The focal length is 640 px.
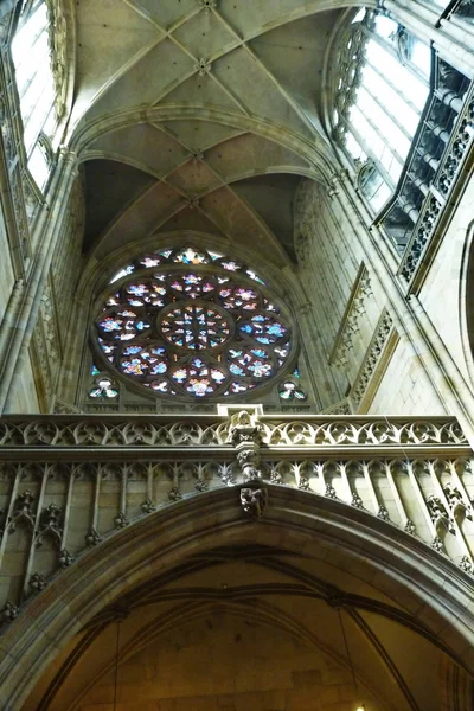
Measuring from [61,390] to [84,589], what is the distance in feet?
19.1

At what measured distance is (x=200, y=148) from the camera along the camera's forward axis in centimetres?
1414

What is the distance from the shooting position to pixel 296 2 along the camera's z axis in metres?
12.3

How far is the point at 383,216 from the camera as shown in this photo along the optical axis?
995 centimetres

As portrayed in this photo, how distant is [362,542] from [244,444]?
1509 mm

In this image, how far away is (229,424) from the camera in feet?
23.3

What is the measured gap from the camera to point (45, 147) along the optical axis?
1040 cm

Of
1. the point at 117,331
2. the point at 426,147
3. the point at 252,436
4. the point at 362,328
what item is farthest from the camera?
the point at 117,331

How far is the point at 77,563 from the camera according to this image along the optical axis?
5.41 meters

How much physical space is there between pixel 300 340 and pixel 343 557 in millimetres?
7282

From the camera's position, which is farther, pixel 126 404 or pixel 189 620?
pixel 126 404

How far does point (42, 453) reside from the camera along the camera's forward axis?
247 inches

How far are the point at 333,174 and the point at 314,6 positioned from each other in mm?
3253

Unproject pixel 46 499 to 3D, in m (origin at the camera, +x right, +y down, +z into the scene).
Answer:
(-1.79, 1.35, 6.00)

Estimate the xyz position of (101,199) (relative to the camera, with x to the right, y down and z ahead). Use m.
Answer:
(-3.10, -3.56, 14.58)

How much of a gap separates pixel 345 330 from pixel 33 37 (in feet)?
23.0

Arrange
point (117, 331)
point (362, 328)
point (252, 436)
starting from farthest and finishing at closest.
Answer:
1. point (117, 331)
2. point (362, 328)
3. point (252, 436)

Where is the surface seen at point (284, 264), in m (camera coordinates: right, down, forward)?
(1.11, -2.09, 14.68)

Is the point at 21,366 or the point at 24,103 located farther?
the point at 24,103

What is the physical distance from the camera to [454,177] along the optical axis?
759 centimetres

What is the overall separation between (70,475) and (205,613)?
295 centimetres

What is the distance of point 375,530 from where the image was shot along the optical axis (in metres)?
6.11
